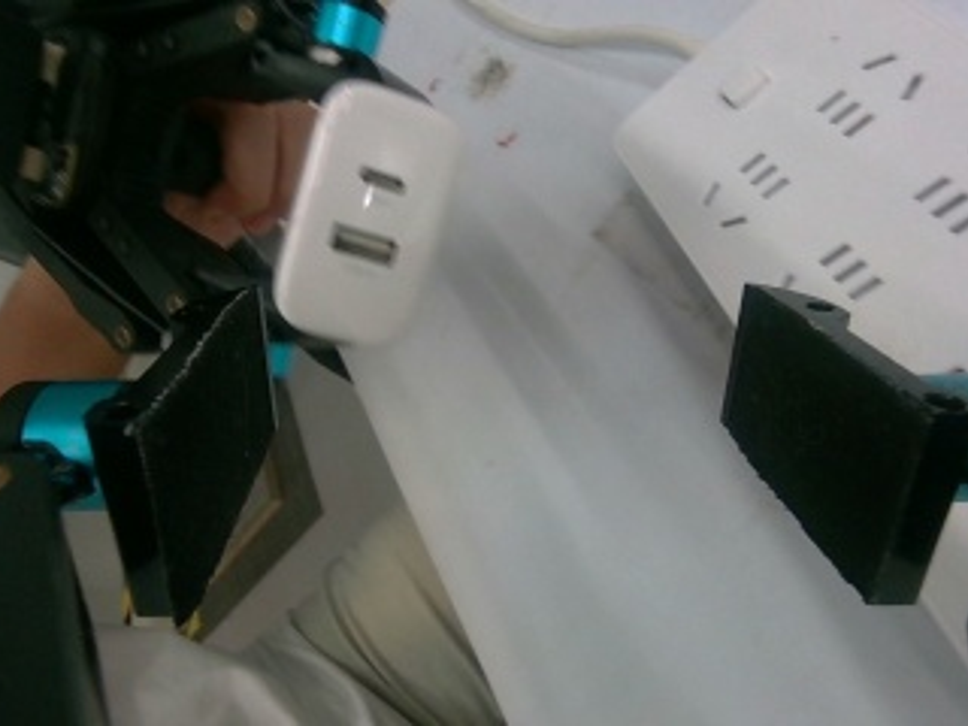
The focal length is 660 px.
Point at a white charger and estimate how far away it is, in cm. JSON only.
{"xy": [379, 176], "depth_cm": 12.1}
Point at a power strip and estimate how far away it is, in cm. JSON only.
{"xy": [860, 164], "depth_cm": 17.4}
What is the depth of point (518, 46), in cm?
35.3
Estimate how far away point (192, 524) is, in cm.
8.5
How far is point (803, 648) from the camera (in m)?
0.17
